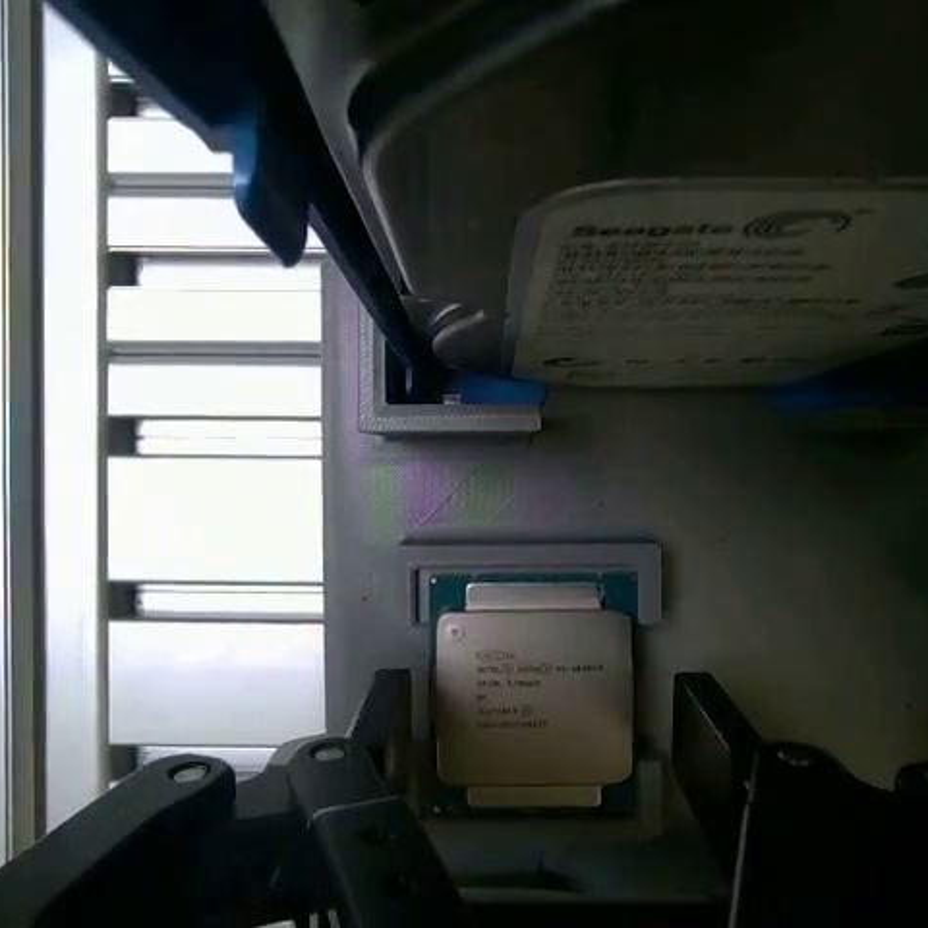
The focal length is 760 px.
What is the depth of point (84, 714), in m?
0.181
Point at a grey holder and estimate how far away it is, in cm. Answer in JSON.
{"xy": [648, 582], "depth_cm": 16.2}
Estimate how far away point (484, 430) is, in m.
0.136
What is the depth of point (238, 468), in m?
0.180
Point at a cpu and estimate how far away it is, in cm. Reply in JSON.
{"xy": [532, 696], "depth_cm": 15.9}
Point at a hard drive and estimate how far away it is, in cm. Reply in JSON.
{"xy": [774, 281], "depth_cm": 7.5}
